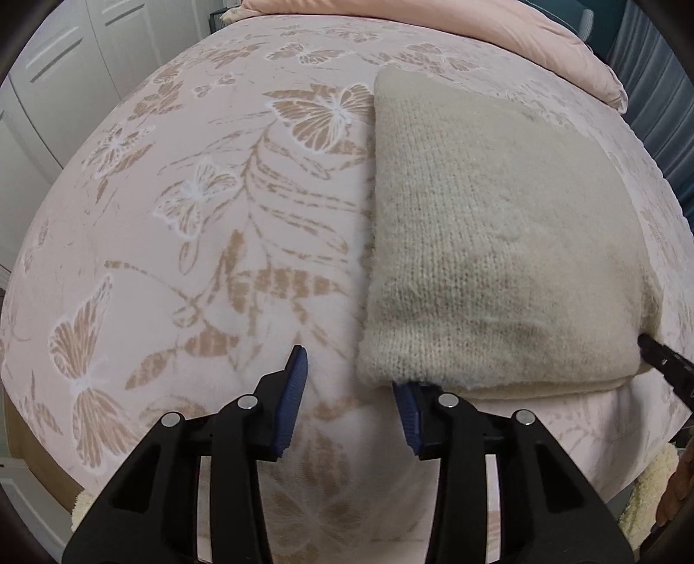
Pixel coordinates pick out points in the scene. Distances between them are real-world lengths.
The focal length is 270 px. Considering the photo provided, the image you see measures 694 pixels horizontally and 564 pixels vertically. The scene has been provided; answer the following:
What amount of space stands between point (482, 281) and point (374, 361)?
1.88 inches

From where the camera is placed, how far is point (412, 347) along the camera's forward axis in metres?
0.088

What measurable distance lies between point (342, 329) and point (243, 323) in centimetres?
5.2

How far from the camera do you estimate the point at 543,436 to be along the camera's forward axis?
0.171 ft

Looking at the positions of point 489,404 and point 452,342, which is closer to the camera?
point 452,342

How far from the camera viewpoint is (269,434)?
65mm

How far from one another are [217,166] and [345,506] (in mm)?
237

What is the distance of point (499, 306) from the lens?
0.079m

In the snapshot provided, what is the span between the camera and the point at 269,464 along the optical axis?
103 millimetres

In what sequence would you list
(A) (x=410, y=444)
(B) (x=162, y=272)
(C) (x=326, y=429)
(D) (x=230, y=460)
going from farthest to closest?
1. (B) (x=162, y=272)
2. (C) (x=326, y=429)
3. (A) (x=410, y=444)
4. (D) (x=230, y=460)

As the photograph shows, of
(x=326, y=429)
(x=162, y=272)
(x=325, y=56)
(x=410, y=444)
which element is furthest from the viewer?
(x=325, y=56)

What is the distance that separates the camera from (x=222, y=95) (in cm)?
22.8

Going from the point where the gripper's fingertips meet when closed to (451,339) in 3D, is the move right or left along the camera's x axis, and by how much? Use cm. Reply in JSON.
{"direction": "right", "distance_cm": 3.6}

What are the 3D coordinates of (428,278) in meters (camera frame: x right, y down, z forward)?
(0.027, -0.001, 0.085)

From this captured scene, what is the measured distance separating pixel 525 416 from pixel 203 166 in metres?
0.246

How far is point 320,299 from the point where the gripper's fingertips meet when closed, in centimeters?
3.0

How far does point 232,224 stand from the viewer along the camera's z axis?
156 millimetres

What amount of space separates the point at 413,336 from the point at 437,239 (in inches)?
1.36

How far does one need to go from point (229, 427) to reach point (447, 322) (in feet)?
0.248

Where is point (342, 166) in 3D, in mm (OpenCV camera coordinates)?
(-3, -85, 184)

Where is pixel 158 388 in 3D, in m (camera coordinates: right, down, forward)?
(-0.103, 0.058, 0.111)

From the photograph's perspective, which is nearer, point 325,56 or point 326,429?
point 326,429

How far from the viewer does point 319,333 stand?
0.133 meters

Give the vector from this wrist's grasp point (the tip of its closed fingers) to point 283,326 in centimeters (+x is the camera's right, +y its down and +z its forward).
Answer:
(-3.2, -1.2, 0.2)

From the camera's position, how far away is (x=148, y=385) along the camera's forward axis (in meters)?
0.110

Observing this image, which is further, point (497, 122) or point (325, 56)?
point (325, 56)

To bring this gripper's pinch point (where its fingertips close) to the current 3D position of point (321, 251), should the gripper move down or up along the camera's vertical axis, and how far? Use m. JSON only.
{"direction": "up", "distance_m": 0.052}
